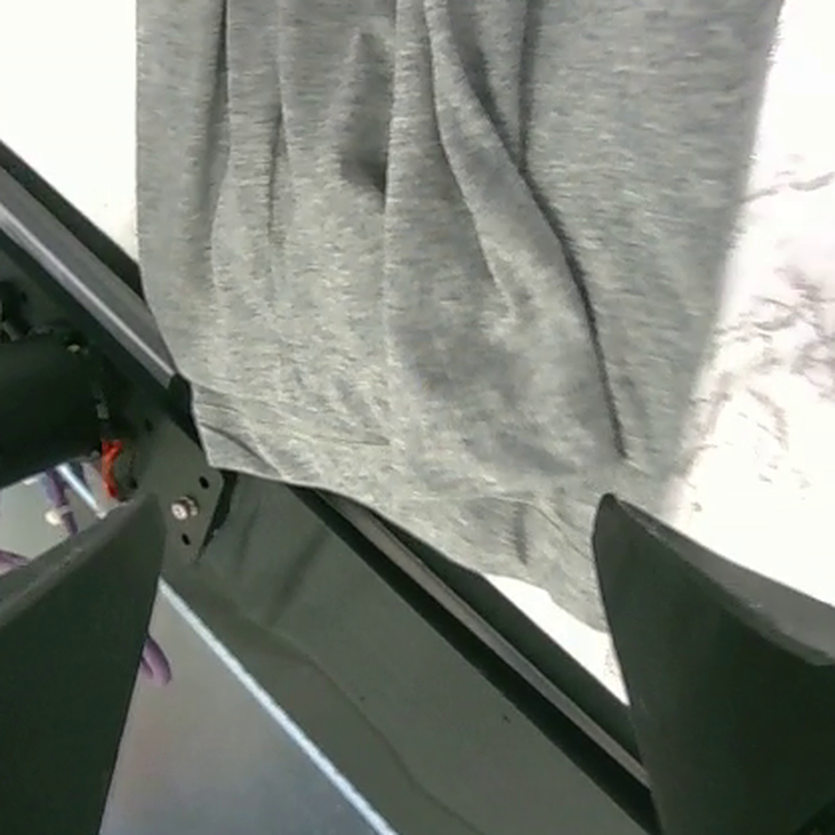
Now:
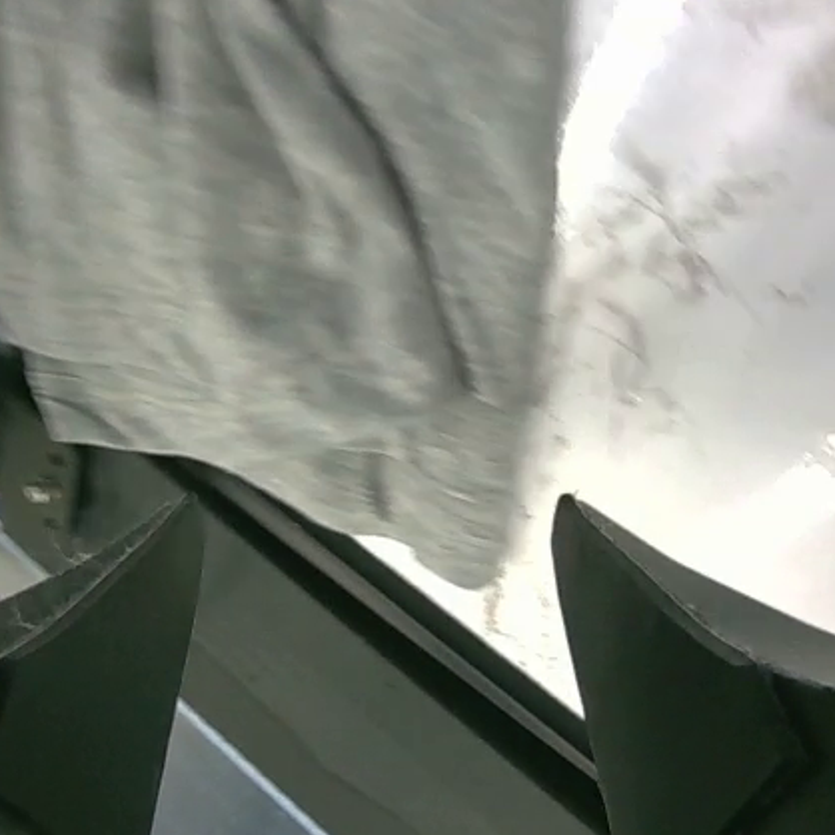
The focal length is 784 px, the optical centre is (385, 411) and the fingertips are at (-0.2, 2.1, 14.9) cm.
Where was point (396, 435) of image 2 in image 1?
[549, 490]
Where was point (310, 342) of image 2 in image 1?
[484, 404]
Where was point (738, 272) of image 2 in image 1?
out of view
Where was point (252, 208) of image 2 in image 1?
[444, 286]
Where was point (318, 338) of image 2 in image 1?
[491, 401]
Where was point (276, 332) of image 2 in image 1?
[455, 393]
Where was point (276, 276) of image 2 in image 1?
[457, 344]
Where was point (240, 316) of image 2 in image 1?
[424, 377]
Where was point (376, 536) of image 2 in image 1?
[508, 577]
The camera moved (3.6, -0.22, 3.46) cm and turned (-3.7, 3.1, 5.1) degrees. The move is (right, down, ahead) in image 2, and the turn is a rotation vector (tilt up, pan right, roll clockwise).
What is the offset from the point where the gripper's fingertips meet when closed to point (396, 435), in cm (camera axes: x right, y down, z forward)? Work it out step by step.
Same point in image 1: (549, 490)
Lens distortion: small
Without the rotation = (549, 490) rotated by (3.7, -3.1, -5.1) degrees = (509, 426)
Parallax in x = 509 - 396 = 113 px
Pixels from centre = 509 - 385 = 124 px
Depth = (focal length * move right - pixels from centre * move ahead) / parallax = (784 * 3.6 - 124 * 3.46) / 113 = (2822.4 - 429.04) / 113 = 2393.36 / 113 = 21.2 cm
Right of the camera = (x - centre x) * depth / focal length = (396 - 385) * 21.2 / 784 = 0.3 cm
Down from the camera = (y - centre y) * depth / focal length = (435 - 411) * 21.2 / 784 = 0.6 cm
Offset = (right, down, depth) - fingertips = (0.3, 0.6, 21.2) - (-0.2, 2.1, 14.9) = (0.5, -1.5, 6.3) cm
Between the fingers? no
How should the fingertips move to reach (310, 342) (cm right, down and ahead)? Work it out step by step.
Same point in image 1: (484, 404)
Lens distortion: small
Without the rotation = (484, 404) rotated by (3.7, -3.1, -5.1) degrees = (438, 347)
Parallax in x = 438 - 310 = 128 px
Pixels from centre = 438 - 385 = 53 px
Depth = (focal length * move right - pixels from centre * move ahead) / parallax = (784 * 3.6 - 53 * 3.46) / 128 = (2822.4 - 183.38) / 128 = 2639.02 / 128 = 20.6 cm
Right of the camera = (x - centre x) * depth / focal length = (310 - 385) * 20.6 / 784 = -2.0 cm
Down from the camera = (y - centre y) * depth / focal length = (342 - 411) * 20.6 / 784 = -1.8 cm
Offset = (right, down, depth) - fingertips = (-2.0, -1.8, 20.6) - (-0.2, 2.1, 14.9) = (-1.8, -3.9, 5.7) cm
Between the fingers? no
